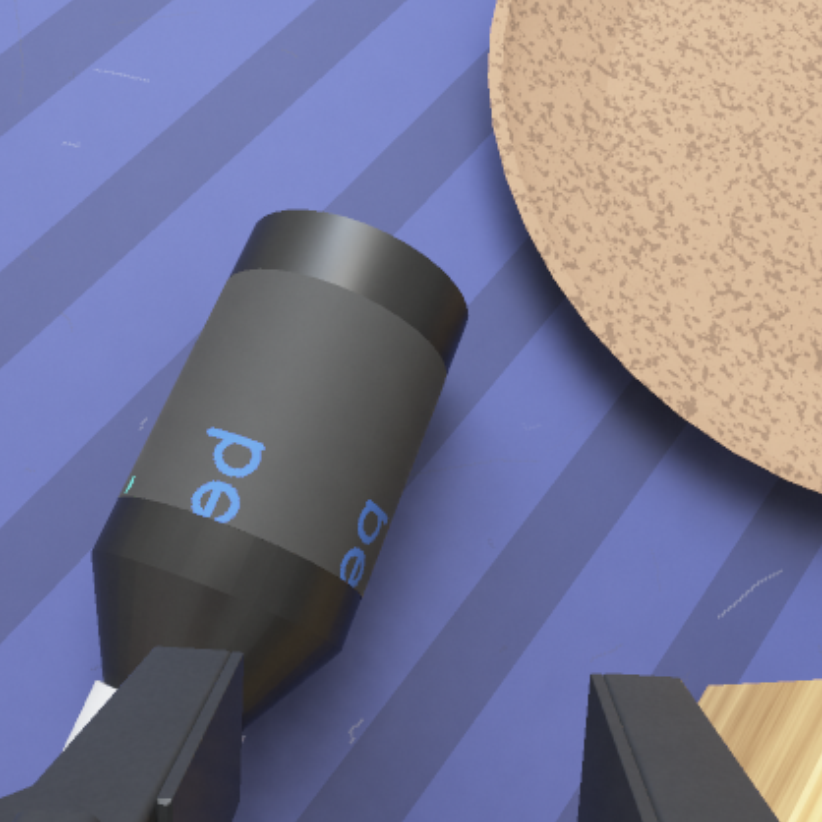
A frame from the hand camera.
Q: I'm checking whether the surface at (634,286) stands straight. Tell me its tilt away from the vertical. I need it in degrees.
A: ~72°.
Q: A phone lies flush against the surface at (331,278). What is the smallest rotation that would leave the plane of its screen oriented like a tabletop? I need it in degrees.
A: ~7°.
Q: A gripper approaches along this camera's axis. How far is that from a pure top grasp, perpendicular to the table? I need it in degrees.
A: ~20°.
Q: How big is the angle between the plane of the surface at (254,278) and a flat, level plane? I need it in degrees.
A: ~44°.
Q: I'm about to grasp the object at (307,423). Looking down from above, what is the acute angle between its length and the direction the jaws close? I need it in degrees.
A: ~73°.
